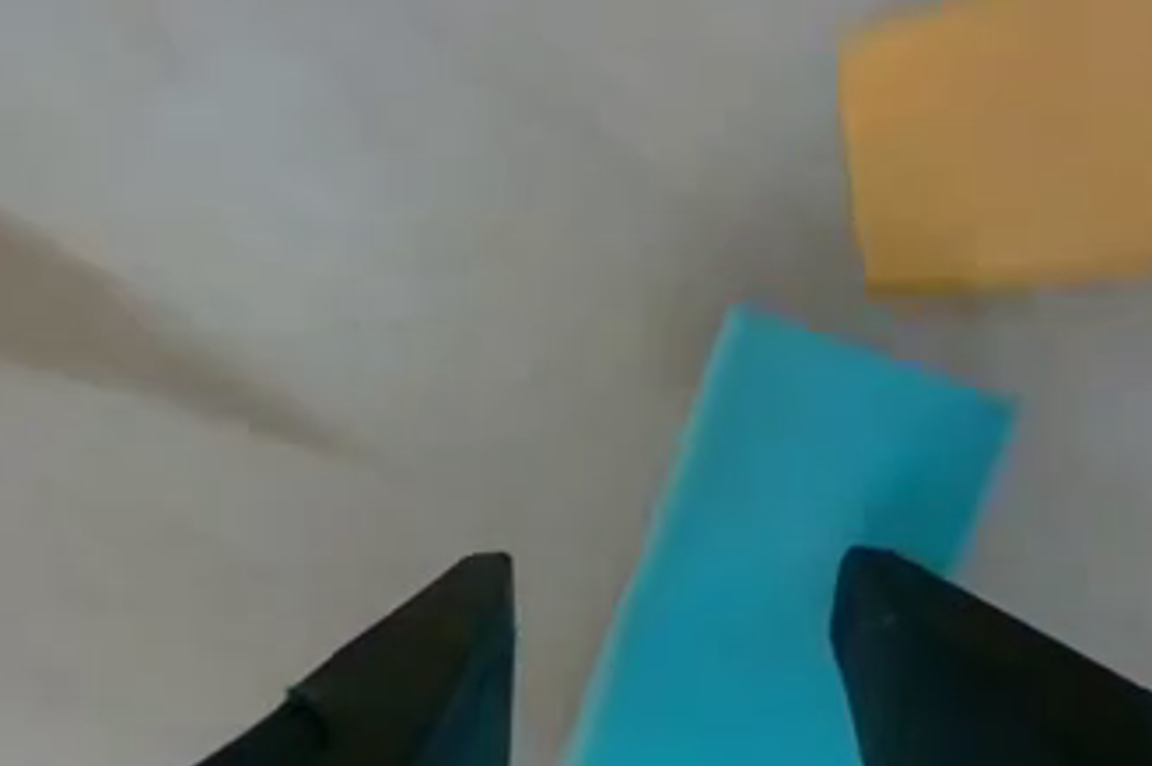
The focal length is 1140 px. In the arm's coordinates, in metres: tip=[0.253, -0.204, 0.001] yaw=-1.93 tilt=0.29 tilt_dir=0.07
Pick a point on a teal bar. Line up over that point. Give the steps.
Teal bar: at (768, 631)
Spot straight below the gripper: (697, 610)
Error right in the picture ≈ 0.006 m
Error up in the picture ≈ 0.000 m
Picture right, in the arm's axes = (cos(yaw), sin(yaw)) = (cos(-1.93), sin(-1.93)) = (-0.352, -0.936)
Picture up, in the arm's axes = (-sin(yaw), cos(yaw)) = (0.936, -0.352)
Move = error right × picture right + error up × picture up = 0.006 × (-0.352, -0.936) + 0.000 × (0.936, -0.352) = (-0.002, -0.006) m
New position = tip + move = (0.253, -0.204) + (-0.002, -0.006) = (0.251, -0.210) m
Length of the move = √((-0.002)² + (-0.006)²) = 0.006 m
Lined up before the move (within 0.02 m)? 0.006 < 0.02, so yes
